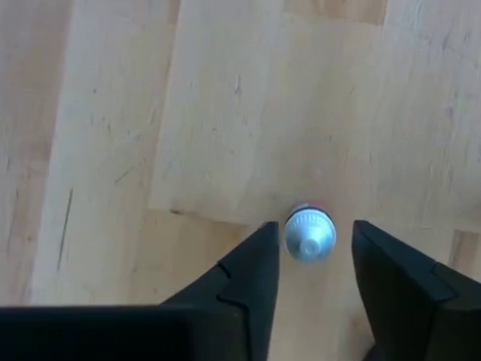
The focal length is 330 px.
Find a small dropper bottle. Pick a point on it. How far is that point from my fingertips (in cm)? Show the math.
Where the fingertips would meet: at (322, 239), depth: about 10.9 cm
Small dropper bottle: at (307, 233), depth: about 10.6 cm
Forward = object depth - fingertip depth = 10.6 - 10.9 = -0.3 cm
Right of the fingertips: about -0.5 cm
Down from the fingertips: about -0.2 cm
Straight-line distance = sqrt(forward^2 + right^2 + down^2) = sqrt((-0.3)^2 + (-0.5)^2 + (-0.2)^2) = 0.6 cm
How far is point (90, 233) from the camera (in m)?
0.141
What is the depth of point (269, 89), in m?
0.138
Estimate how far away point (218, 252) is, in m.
0.140
